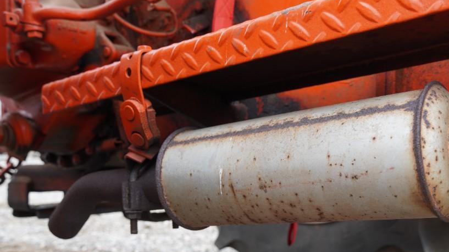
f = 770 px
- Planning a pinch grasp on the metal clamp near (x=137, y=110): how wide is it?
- 5.2 cm
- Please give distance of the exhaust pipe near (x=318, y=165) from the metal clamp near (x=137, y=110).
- 32.6 cm
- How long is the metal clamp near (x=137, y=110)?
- 17.0 cm
